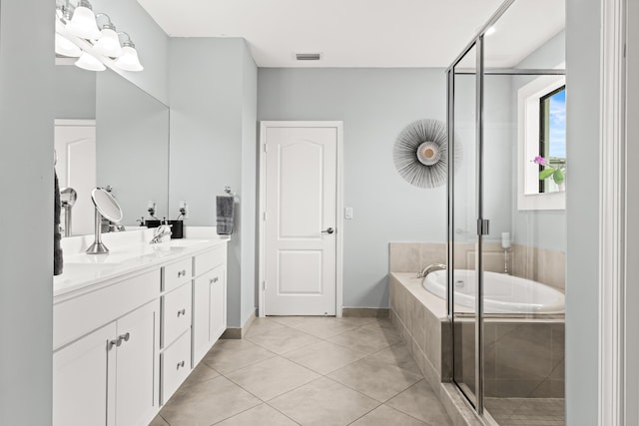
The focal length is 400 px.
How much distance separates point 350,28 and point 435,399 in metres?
2.83

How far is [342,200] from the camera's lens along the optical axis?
164 inches

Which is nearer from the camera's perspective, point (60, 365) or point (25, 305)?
point (25, 305)

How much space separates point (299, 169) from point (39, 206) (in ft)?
11.5

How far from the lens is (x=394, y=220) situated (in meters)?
4.19

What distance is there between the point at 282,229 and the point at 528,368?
2.97m

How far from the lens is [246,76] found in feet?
12.0

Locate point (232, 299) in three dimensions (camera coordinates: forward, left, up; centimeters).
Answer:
(348, 76, -76)

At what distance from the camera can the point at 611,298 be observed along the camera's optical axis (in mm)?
899

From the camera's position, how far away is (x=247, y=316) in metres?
3.73

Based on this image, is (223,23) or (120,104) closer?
(120,104)

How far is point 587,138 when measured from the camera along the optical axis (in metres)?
1.02

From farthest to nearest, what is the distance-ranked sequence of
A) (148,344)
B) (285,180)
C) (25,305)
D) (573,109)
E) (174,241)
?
(285,180), (174,241), (148,344), (573,109), (25,305)

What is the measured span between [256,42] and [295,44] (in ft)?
1.15

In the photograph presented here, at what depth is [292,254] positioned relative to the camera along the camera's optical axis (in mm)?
4188

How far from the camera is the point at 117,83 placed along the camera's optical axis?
258 cm

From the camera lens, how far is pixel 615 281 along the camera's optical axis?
2.92ft

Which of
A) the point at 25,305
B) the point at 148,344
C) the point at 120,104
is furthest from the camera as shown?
the point at 120,104

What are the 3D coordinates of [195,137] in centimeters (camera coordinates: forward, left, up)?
(349, 109, 66)

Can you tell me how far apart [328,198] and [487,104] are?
2472mm

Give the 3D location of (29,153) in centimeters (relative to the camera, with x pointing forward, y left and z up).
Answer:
(69, 50, 10)

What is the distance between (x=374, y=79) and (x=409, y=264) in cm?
198

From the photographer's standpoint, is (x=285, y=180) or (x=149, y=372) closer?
(x=149, y=372)
